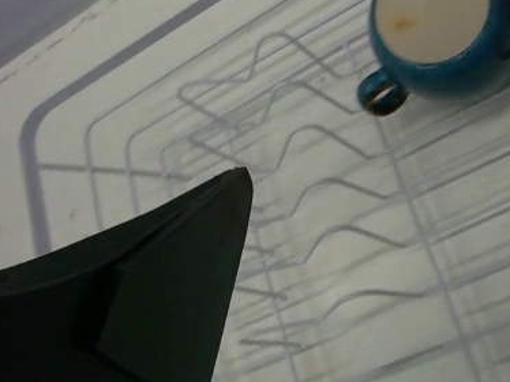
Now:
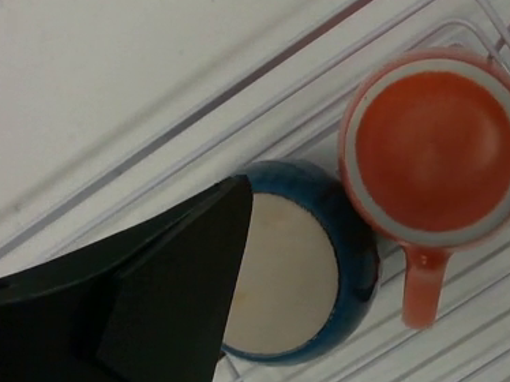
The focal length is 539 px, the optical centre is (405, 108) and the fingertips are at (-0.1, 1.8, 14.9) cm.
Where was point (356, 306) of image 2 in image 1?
[497, 62]
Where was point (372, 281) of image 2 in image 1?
out of view
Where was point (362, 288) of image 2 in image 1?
[504, 50]
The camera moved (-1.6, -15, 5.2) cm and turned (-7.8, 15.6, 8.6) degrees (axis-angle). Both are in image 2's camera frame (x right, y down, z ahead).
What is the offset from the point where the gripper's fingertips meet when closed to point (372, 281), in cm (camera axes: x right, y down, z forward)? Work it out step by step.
In image 1: out of view, so can't triangulate
Depth by eye ≈ 22.3 cm
Right of the camera = (x − centre x) × depth / focal length = (372 − 405) × 22.3 / 539 = -1.4 cm
Down from the camera = (y − centre y) × depth / focal length = (281 − 108) × 22.3 / 539 = 7.2 cm
Offset = (right, down, depth) − fingertips = (-1.4, 7.2, 22.3) − (-0.1, 1.8, 14.9) = (-1.3, 5.4, 7.4) cm
Between the fingers? no
